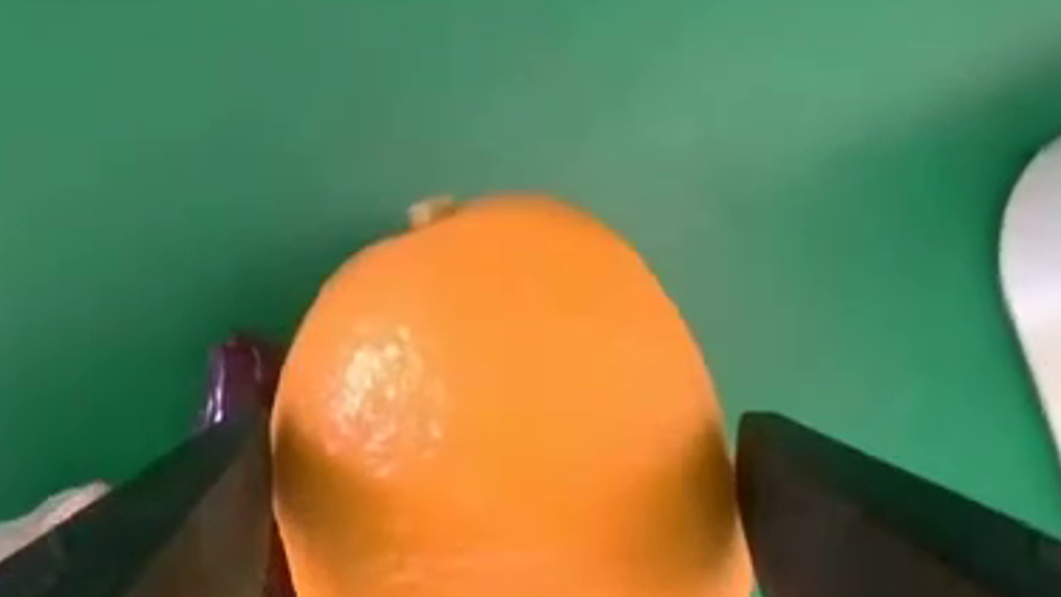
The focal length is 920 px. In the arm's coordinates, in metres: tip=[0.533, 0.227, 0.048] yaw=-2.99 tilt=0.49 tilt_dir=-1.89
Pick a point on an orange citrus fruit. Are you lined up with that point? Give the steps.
Orange citrus fruit: pixel (513, 482)
Going straight down, the gripper lands at: (505, 444)
Offset right in the image: about -0.004 m
Offset up in the image: about -0.002 m
Image right, in the arm's axes = (cos(yaw), sin(yaw)) = (cos(-2.99), sin(-2.99)) = (-0.989, -0.151)
Image up, in the arm's axes = (-sin(yaw), cos(yaw)) = (0.151, -0.989)
Move = offset right * image right + offset up * image up = -0.004 * (-0.989, -0.151) + (-0.002) * (0.151, -0.989) = (0.004, 0.003) m
Goal = tip + move = (0.533, 0.227) + (0.004, 0.003) = (0.537, 0.230) m
Length of the move = sqrt(0.004^2 + 0.003^2) = 0.005 m
Lined up (within 0.02 m)? 0.005 < 0.02, so yes
